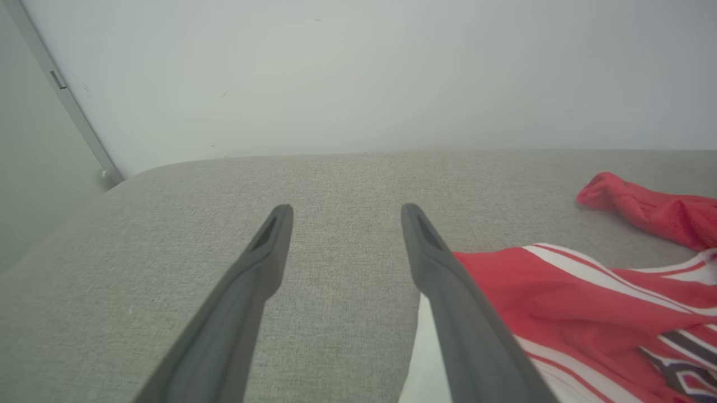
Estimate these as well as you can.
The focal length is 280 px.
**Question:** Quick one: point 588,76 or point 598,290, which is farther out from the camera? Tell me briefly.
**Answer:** Looks like point 588,76.

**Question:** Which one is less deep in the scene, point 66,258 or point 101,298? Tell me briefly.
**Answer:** Point 101,298, I think.

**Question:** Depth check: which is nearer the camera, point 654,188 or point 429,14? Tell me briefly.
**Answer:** I'd say point 654,188.

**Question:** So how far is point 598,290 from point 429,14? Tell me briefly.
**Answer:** It's about 0.472 m.

